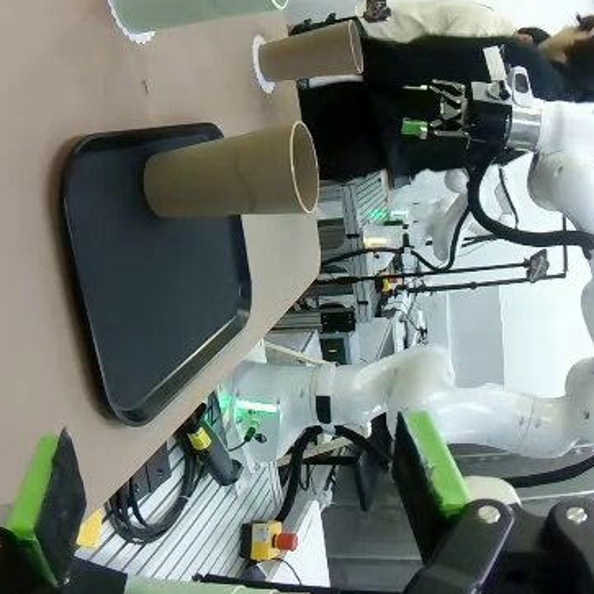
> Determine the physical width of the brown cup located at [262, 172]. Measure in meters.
About 0.070 meters
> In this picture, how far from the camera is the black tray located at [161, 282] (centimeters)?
About 59.4 centimeters
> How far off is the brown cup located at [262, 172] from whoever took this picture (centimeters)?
About 51.8 centimeters
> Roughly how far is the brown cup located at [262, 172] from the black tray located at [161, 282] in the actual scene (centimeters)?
About 16.3 centimeters
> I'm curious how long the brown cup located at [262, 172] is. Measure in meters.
About 0.170 meters
